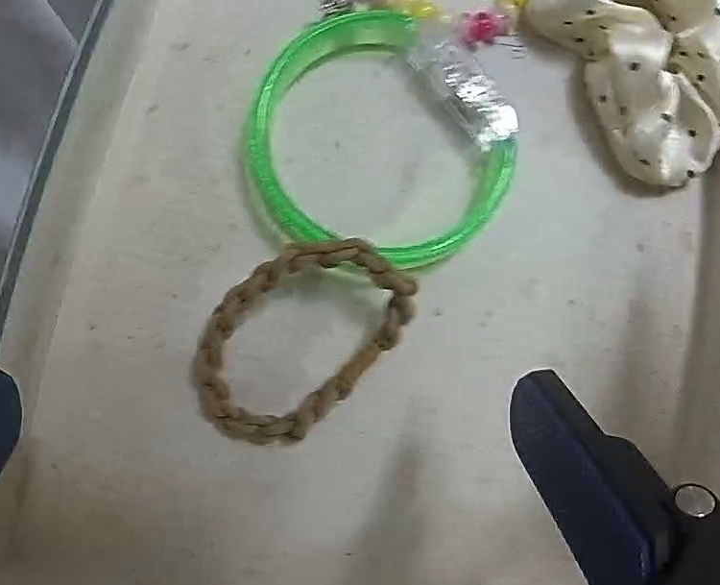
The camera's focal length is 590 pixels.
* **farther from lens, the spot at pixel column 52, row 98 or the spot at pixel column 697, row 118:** spot at pixel column 52, row 98
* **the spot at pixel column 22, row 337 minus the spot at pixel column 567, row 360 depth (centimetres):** -2.6
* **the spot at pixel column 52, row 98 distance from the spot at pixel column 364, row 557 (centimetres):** 59.6
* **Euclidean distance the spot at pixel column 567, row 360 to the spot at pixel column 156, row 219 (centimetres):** 13.3
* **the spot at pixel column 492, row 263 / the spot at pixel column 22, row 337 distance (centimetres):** 14.0
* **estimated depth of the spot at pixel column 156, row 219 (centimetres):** 17.0
